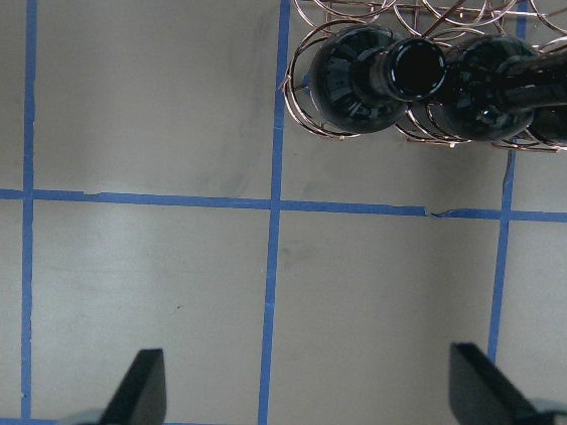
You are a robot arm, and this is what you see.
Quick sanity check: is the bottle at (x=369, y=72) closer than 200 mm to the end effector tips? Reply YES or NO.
YES
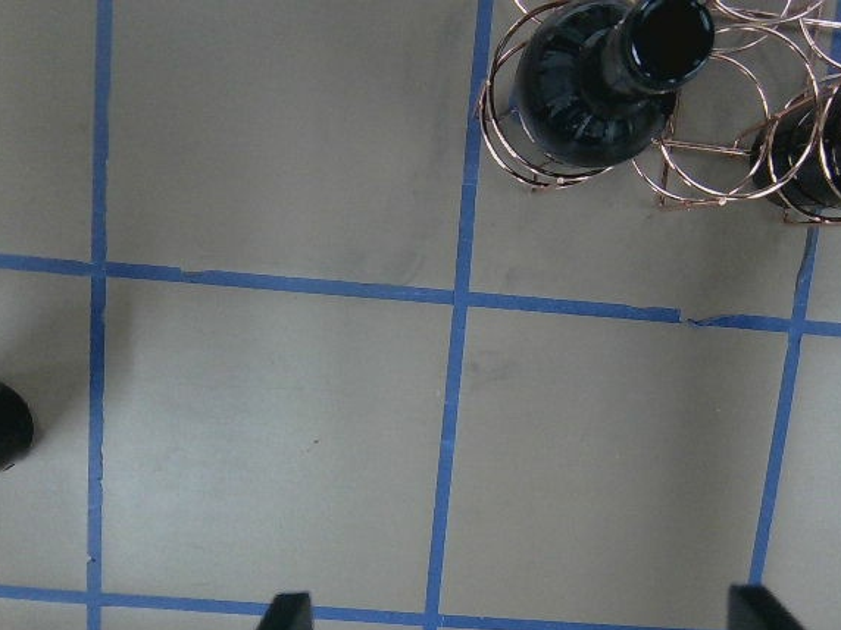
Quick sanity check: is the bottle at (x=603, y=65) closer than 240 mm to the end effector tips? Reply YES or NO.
YES
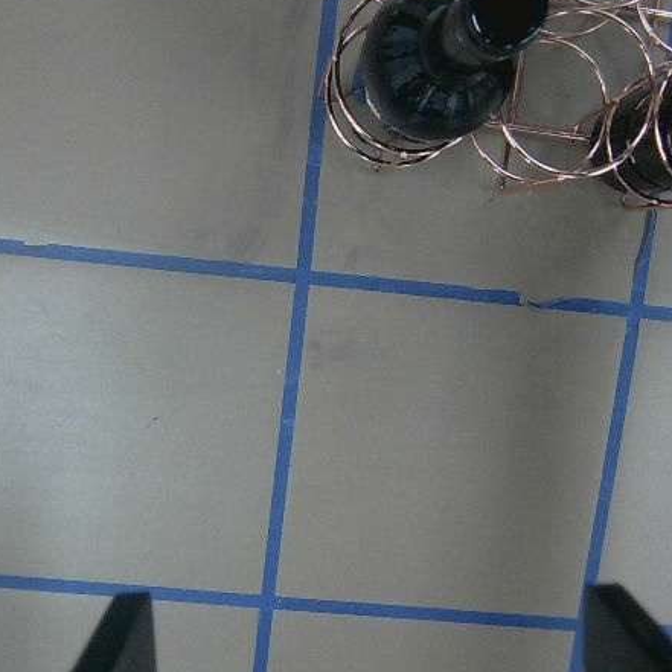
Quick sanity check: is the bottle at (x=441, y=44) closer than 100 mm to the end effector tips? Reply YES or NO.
NO
